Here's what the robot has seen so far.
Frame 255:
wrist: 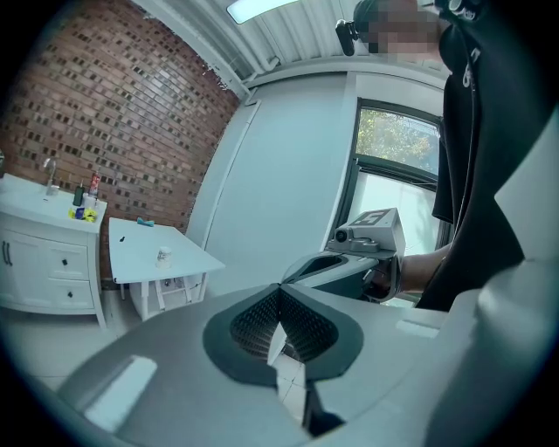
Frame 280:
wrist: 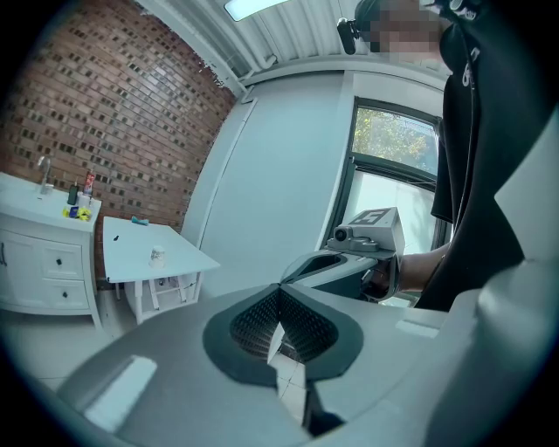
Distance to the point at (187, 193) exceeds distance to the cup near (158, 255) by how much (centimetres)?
~79.2 cm.

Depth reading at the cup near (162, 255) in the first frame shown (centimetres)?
~46.0 cm.

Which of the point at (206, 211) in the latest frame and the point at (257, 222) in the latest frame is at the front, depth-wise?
The point at (257, 222) in the latest frame.

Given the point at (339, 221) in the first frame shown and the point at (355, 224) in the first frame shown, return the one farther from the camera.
The point at (339, 221) in the first frame shown.

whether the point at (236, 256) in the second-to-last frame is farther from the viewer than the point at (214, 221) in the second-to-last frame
No.

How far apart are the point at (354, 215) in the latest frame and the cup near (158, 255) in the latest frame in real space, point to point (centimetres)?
~119.3 cm.

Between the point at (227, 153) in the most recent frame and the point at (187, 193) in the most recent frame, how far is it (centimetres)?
~61.1 cm.

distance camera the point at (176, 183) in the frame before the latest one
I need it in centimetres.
~108.6 cm.

